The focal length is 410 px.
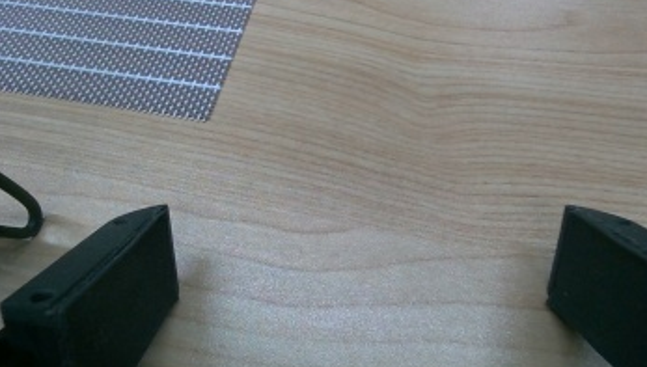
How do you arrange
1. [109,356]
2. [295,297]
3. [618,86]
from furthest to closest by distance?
[618,86]
[295,297]
[109,356]

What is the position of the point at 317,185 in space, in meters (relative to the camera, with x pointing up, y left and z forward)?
(-0.001, 0.002, 0.112)

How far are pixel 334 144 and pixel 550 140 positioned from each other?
0.064 metres

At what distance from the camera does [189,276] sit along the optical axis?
0.327 ft

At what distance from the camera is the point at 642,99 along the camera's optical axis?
12.6 cm

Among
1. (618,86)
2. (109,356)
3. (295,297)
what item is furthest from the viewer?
(618,86)

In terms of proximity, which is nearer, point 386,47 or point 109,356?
point 109,356

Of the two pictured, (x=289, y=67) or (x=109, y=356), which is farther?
(x=289, y=67)

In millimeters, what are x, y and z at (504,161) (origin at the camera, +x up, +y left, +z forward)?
(6, -52, 115)

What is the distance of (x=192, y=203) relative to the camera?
0.109m

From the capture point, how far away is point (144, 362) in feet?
0.294

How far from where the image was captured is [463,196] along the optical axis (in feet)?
0.360

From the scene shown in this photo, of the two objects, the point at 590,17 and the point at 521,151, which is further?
the point at 590,17

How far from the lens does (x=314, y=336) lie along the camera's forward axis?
0.303 feet

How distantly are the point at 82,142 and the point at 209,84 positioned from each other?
1.60 inches

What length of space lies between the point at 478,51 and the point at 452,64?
1.1 centimetres

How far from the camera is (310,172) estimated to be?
0.373 feet

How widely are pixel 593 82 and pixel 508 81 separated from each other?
0.090 feet

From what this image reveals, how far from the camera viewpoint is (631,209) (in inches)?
4.24

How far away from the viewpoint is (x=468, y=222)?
106 mm

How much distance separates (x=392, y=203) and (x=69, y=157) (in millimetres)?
93

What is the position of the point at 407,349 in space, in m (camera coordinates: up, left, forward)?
(-0.038, -0.019, 0.091)

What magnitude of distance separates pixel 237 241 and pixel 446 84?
80 mm
